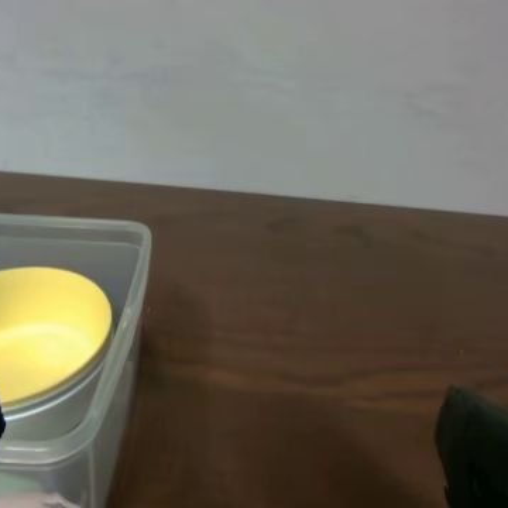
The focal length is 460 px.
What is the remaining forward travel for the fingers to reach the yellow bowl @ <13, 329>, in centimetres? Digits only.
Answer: 20.2
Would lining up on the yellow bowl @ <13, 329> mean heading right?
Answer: nope
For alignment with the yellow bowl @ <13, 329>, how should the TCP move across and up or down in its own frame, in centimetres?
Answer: 14.3 left, then 11.5 down
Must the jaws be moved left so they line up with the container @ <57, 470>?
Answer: yep
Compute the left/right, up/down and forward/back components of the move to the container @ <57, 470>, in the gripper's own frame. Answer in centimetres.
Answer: 6.4 left, then 8.8 down, then 6.1 forward
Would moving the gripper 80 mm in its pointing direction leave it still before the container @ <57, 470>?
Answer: nope
